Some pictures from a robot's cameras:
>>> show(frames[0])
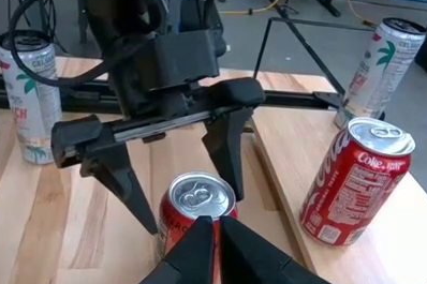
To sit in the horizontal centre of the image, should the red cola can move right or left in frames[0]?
left

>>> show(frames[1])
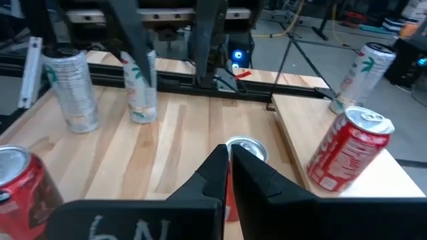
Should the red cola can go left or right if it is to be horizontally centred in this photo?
right

